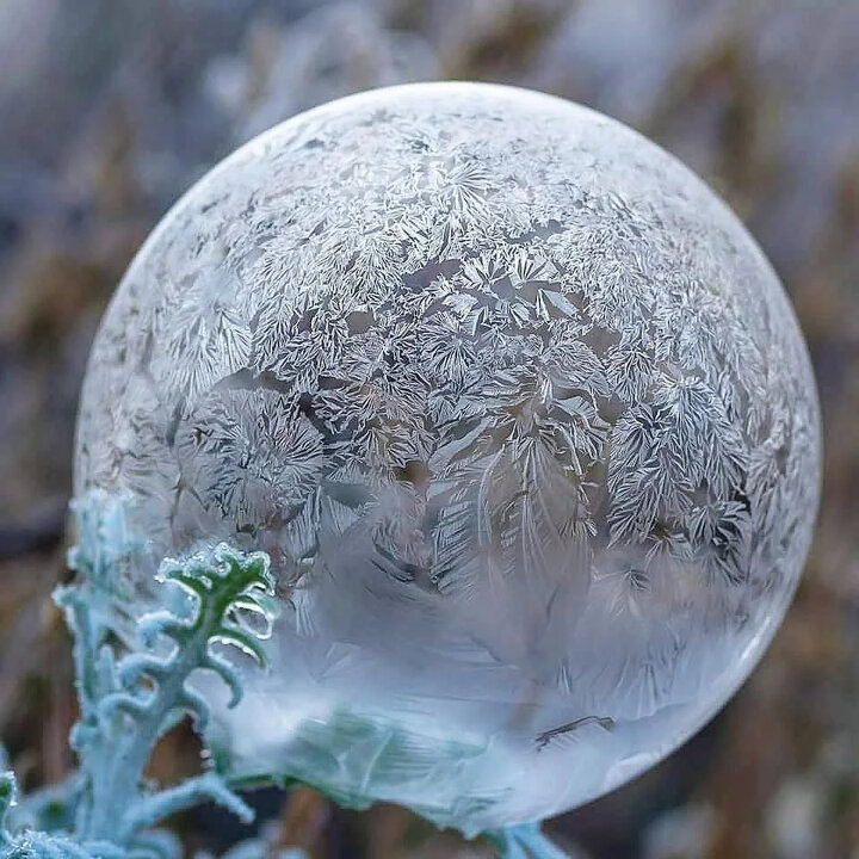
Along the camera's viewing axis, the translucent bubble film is 7 inches out.
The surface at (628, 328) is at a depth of 7 inches.
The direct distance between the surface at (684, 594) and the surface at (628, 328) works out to 1 inch.
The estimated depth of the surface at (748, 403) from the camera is 8 inches.
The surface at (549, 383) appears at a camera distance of 7 inches.
